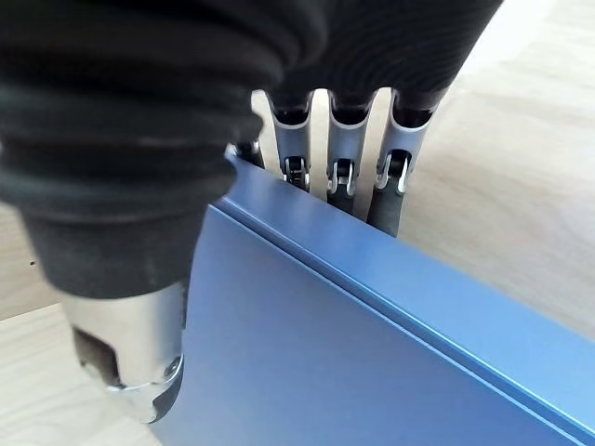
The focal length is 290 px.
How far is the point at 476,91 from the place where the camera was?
13.0 cm

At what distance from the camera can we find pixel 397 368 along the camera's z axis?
8.5 centimetres

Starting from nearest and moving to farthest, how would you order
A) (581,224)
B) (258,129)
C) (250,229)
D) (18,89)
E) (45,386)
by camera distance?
(18,89) → (258,129) → (250,229) → (581,224) → (45,386)

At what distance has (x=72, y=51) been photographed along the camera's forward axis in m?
0.037

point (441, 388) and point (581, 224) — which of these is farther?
point (581, 224)

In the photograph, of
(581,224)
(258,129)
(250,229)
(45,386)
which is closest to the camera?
(258,129)

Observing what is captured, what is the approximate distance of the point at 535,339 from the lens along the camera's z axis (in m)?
0.075

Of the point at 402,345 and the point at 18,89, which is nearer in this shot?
the point at 18,89

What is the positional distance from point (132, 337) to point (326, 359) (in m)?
0.061

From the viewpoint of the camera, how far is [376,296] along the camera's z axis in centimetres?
7.6

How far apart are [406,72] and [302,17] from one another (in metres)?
0.038

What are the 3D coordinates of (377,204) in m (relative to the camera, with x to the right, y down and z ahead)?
(0.044, -0.015, 0.133)

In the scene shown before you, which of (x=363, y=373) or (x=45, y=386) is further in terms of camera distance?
(x=45, y=386)

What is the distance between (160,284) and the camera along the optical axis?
62 mm

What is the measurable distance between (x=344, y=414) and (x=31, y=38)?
12.6 centimetres

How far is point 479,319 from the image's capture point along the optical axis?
0.077m

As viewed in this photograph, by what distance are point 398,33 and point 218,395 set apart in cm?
16.2

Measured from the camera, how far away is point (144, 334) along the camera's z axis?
0.067m

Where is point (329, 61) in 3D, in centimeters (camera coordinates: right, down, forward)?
(1.1, -4.2, 7.0)

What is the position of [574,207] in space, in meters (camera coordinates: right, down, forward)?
(0.125, -0.013, 0.123)

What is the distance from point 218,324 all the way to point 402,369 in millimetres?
72

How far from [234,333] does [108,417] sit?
0.190 meters

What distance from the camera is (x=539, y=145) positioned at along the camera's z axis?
4.87 inches
